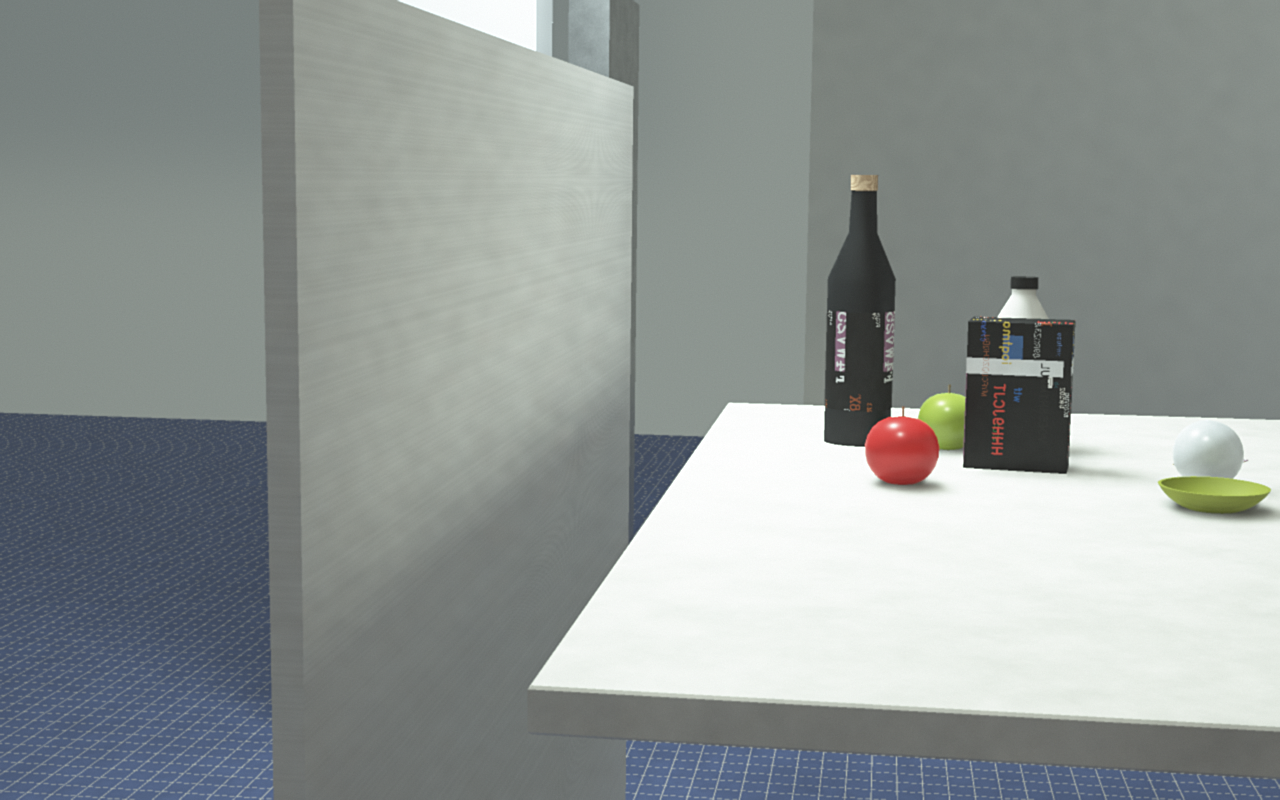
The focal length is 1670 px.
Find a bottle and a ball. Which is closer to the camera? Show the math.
Bottle: at (859, 326), depth ≈ 184.7 cm
Ball: at (1208, 450), depth ≈ 160.3 cm
Depths: 160.3 < 184.7
Closer: ball
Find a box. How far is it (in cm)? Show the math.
Position in the image: (1018, 394)
Edge pixels: (1015, 470), (1022, 318)
Size in the image = √((1022 - 1015)² + (470 - 318)²) = 152 px
True size ≈ 15.6 cm
Distance from the camera = focal length · true size / size in the image = 1670 · 15.6 / 152 = 171.4 cm
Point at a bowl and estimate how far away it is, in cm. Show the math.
Position in the image: (1214, 485)
Edge pixels: (1163, 491), (1264, 498)
Size in the image = √((1264 - 1163)² + (498 - 491)²) = 101 px
True size ≈ 8.6 cm
Distance from the camera = focal length · true size / size in the image = 1670 · 8.6 / 101 = 142.2 cm
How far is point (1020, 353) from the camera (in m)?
1.703
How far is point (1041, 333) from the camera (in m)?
1.694
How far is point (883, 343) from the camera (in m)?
1.856
